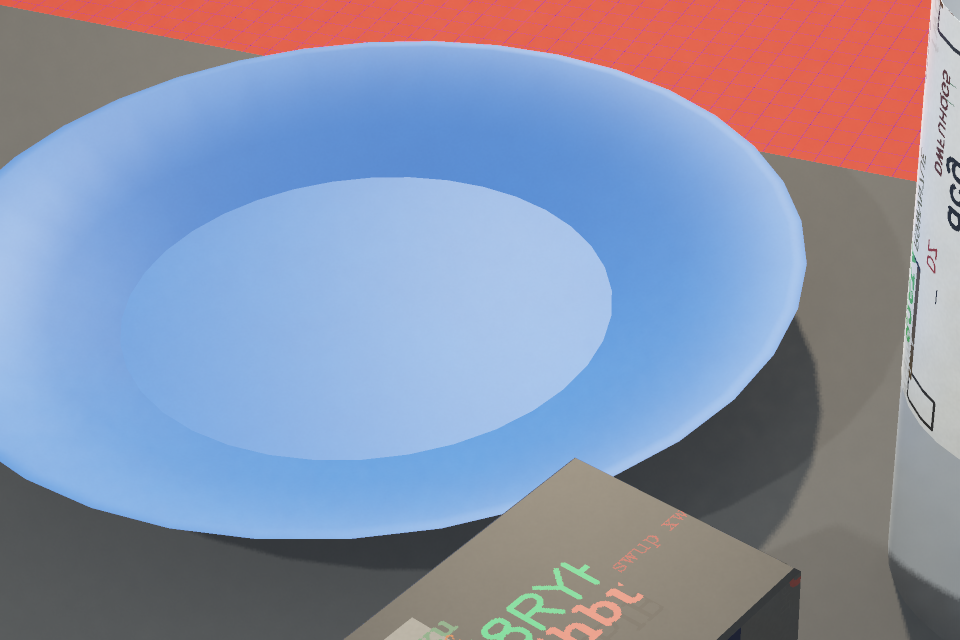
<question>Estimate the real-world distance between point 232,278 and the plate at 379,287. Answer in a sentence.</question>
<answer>My estimate is 3.3 cm.</answer>
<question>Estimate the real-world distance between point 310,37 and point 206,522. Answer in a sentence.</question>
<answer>My estimate is 204.4 cm.</answer>
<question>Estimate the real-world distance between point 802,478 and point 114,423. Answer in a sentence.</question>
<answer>My estimate is 13.5 cm.</answer>
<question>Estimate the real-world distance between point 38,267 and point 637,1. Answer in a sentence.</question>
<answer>My estimate is 200.7 cm.</answer>
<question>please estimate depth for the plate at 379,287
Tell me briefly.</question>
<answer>Close to 44.8 cm.</answer>
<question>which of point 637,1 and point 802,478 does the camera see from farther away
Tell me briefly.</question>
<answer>Point 637,1, I'd say.</answer>
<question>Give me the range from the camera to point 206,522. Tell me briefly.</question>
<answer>Maybe 36.3 cm.</answer>
